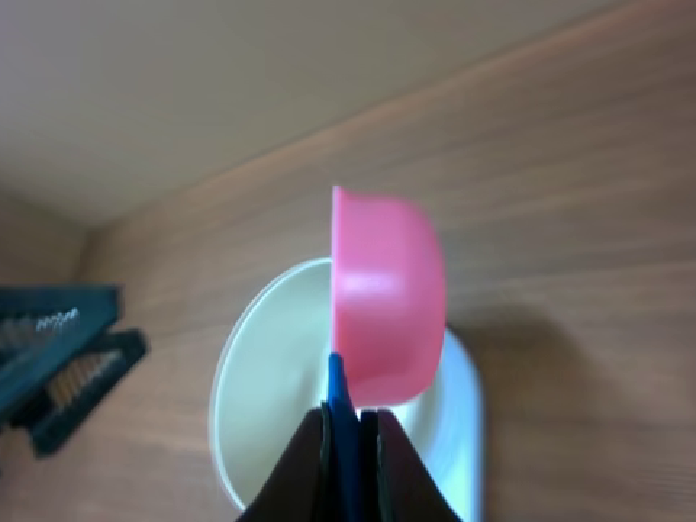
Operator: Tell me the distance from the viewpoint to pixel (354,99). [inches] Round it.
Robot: 21in.
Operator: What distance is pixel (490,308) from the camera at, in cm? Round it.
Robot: 35cm.
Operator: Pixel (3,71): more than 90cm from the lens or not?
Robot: No.
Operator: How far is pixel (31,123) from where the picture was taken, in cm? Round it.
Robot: 66cm.
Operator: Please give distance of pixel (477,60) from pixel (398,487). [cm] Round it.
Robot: 47cm.
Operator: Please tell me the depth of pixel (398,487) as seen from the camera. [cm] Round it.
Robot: 6cm.
